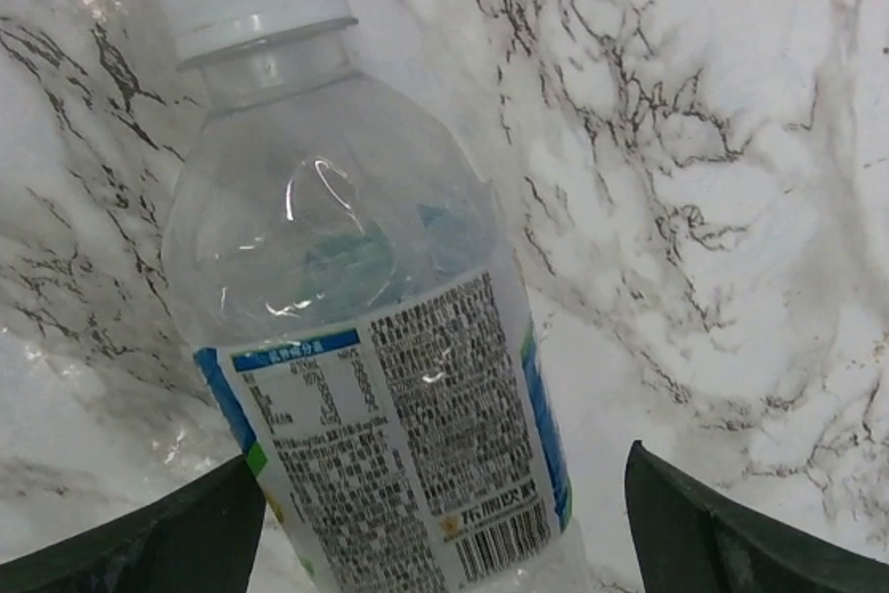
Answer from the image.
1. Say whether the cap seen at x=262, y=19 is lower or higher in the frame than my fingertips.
Higher
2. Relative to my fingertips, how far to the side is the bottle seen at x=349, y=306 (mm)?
Left by 14 millimetres
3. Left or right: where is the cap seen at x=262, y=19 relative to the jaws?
Left
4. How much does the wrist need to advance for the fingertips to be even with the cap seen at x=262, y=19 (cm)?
2.5 centimetres
